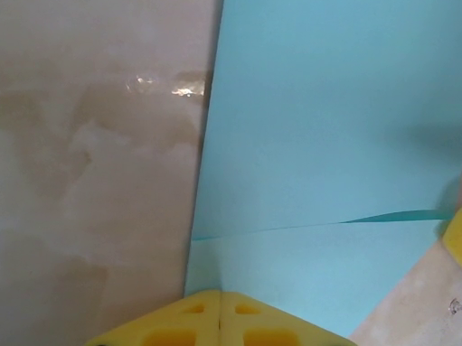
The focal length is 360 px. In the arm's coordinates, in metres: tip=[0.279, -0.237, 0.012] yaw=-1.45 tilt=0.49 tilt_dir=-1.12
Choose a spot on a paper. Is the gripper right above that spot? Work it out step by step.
Paper: at (326, 275)
Spot straight below the gripper: (218, 306)
Gap right in the picture ~ 0.035 m
Gap up in the picture ~ 0.001 m
Picture right, in the arm's axes = (cos(yaw), sin(yaw)) = (cos(-1.45), sin(-1.45)) = (0.121, -0.993)
Picture up, in the arm's axes = (-sin(yaw), cos(yaw)) = (0.993, 0.121)
Move = gap right * picture right + gap up * picture up = 0.035 * (0.121, -0.993) + 0.001 * (0.993, 0.121) = (0.005, -0.035) m
Goal = tip + move = (0.279, -0.237) + (0.005, -0.035) = (0.284, -0.272) m
Distance to move = sqrt(0.005**2 + (-0.035)**2) = 0.035 m
Lined up (within 0.02 m)? 0.035 >= 0.02, so no
